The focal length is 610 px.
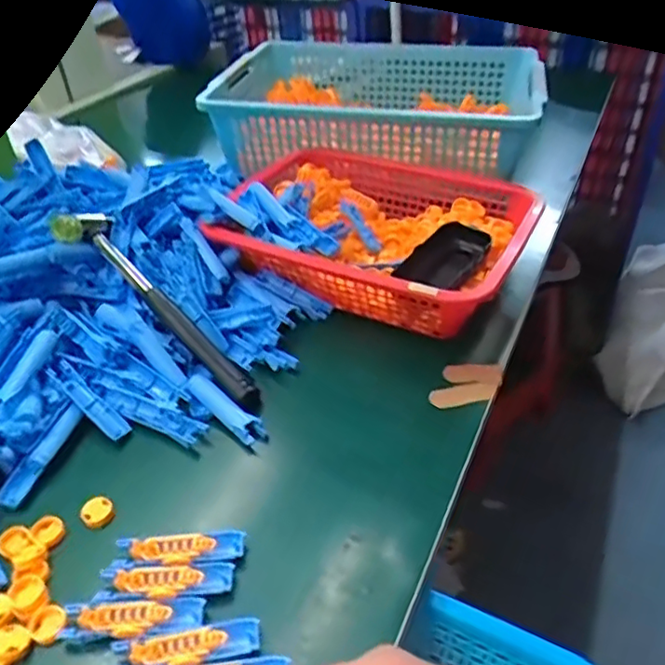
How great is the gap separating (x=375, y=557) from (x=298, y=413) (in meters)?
0.146

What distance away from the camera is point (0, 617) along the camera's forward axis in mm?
342

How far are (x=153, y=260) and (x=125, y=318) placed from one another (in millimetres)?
68

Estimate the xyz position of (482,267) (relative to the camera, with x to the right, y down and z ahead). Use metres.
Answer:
(0.133, -0.057, 0.536)

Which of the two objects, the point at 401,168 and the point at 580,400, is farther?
the point at 580,400

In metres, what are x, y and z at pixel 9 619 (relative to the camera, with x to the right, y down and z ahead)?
(-0.182, 0.162, 0.342)

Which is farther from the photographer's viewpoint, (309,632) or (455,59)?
(455,59)

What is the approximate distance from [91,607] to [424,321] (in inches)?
12.35

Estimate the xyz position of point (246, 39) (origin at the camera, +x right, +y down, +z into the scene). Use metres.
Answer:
(-0.226, -0.767, 1.590)

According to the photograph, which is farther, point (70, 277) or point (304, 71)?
point (304, 71)

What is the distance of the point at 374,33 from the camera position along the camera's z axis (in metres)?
1.076

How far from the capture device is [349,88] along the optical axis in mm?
822

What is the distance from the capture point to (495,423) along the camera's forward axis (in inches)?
58.06

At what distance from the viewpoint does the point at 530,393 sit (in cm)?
149.8

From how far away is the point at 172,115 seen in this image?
1165 mm

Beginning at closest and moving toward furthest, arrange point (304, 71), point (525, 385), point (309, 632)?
point (309, 632)
point (304, 71)
point (525, 385)

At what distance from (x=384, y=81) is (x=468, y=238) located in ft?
1.165

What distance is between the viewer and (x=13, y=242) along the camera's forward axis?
547mm

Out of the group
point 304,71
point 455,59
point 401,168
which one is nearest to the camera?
point 401,168

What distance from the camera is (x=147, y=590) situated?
347 mm

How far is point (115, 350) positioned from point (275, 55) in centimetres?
53.5

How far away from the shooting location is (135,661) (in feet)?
1.036

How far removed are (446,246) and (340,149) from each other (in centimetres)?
18.5
